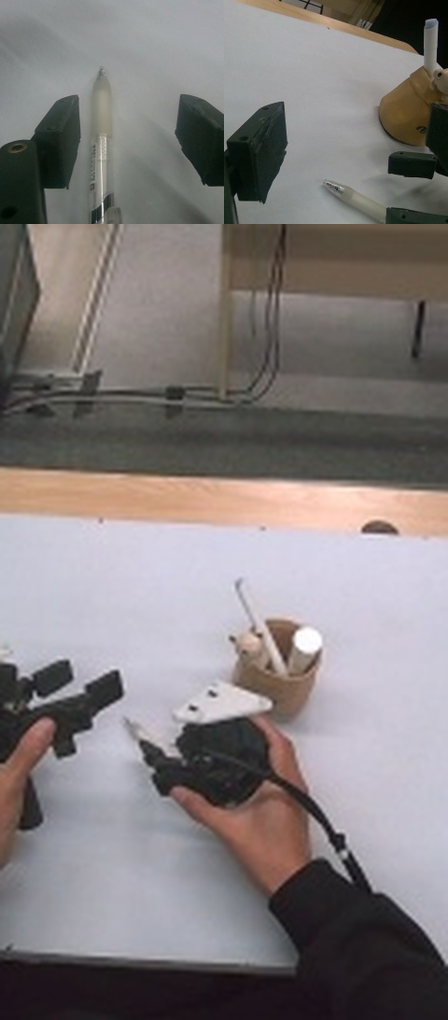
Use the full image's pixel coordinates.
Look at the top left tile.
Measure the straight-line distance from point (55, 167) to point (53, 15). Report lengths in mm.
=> 162 mm.
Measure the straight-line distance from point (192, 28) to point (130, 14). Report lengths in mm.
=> 56 mm.
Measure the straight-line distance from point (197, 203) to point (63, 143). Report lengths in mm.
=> 71 mm.
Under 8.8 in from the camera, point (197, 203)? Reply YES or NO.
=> YES.
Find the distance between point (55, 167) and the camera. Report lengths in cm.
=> 7.1 cm.
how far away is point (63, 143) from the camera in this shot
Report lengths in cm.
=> 7.2 cm.
